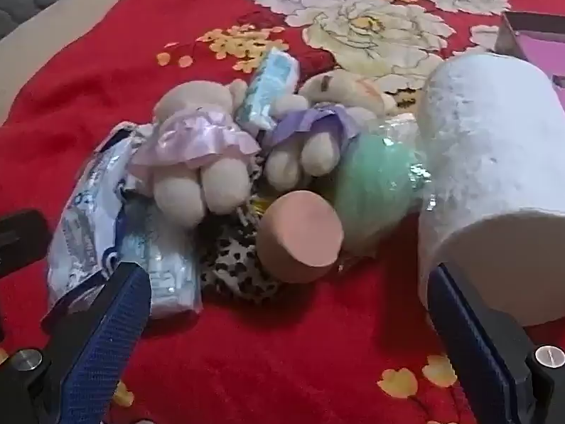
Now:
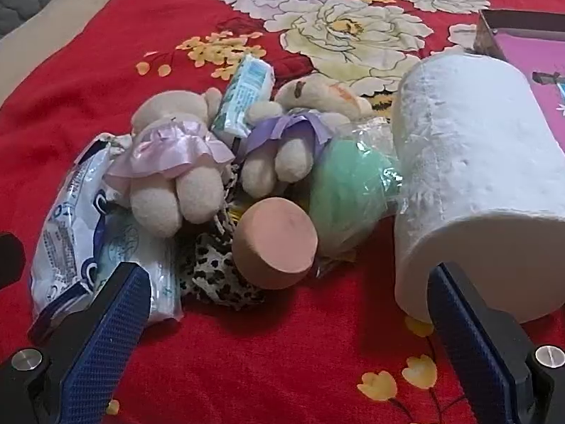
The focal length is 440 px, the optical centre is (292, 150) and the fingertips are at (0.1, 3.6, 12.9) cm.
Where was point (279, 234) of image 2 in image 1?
[305, 227]
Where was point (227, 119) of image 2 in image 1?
[252, 112]
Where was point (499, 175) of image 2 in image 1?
[528, 174]
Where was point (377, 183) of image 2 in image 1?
[405, 178]
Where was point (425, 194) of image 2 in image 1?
[453, 191]
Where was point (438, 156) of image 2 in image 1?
[465, 153]
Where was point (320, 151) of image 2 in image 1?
[346, 146]
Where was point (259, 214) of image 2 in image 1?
[284, 207]
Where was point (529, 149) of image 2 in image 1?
[555, 149]
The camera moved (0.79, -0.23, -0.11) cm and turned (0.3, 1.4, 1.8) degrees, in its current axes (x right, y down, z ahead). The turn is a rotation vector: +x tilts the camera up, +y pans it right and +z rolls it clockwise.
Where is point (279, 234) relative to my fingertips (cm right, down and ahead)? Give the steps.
In image 1: (305, 227)
Lens distortion: small
Without the rotation = (305, 227) rotated by (-0.3, -1.4, -1.8) degrees = (297, 229)
Disparity in x = 297 - 279 = 18 px
Pixels from centre = 297 - 292 = 5 px
Depth = (focal length * move right - pixels from centre * move ahead) / disparity = (440 * 0.79 - 5 * (-0.11)) / 18 = (347.6 - (-0.55)) / 18 = 348.15 / 18 = 19.3 cm
Right of the camera = (x - centre x) * depth / focal length = (279 - 292) * 19.3 / 440 = -0.6 cm
Down from the camera = (y - centre y) * depth / focal length = (234 - 150) * 19.3 / 440 = 3.7 cm
Offset = (right, down, depth) - fingertips = (-0.6, 3.7, 19.3) - (0.1, 3.6, 12.9) = (-0.7, 0.1, 6.4) cm
Between the fingers? no
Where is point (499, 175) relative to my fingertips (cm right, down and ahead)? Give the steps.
In image 1: (528, 174)
Lens distortion: too large to triangulate
Estimated depth ≈ 15.9 cm
Right of the camera ≈ 8.1 cm
Down from the camera ≈ 1.0 cm
Offset = (right, down, depth) - fingertips = (8.1, 1.0, 15.9) - (0.1, 3.6, 12.9) = (8.0, -2.6, 3.0) cm
Between the fingers? no
